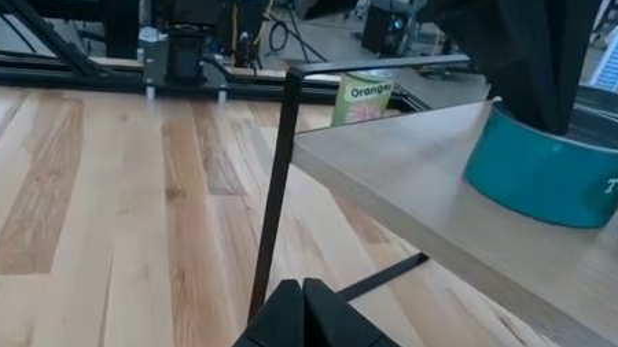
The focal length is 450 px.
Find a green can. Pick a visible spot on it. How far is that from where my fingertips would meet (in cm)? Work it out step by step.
Where the fingertips would meet: pixel (297, 301), depth ≈ 10.9 cm
Green can: pixel (364, 85), depth ≈ 55.1 cm
Forward = object depth - fingertip depth = 55.1 - 10.9 = 44.2 cm
Right of the fingertips ≈ 12.7 cm
Down from the fingertips ≈ -19.2 cm
Distance = √(forward² + right² + down²) = √(44.2² + 12.7² + (-19.2)²) = 49.8 cm
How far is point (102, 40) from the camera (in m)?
1.06
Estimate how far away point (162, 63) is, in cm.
67.5
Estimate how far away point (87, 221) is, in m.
0.39
